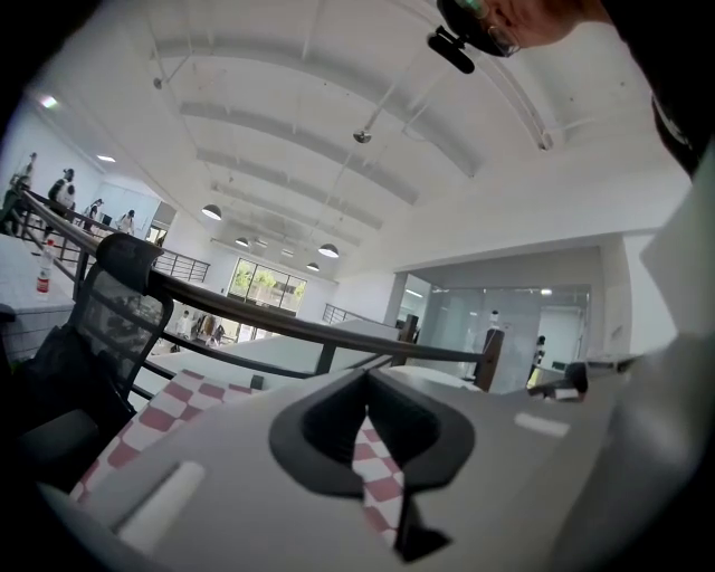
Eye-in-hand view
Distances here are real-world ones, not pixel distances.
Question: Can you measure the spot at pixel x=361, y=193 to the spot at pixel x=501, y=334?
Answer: 365 centimetres.

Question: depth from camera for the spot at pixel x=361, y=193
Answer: 354 centimetres.

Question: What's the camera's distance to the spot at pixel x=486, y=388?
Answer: 132 centimetres.

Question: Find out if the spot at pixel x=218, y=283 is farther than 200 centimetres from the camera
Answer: Yes.

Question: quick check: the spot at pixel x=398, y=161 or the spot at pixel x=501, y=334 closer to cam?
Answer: The spot at pixel x=501, y=334.

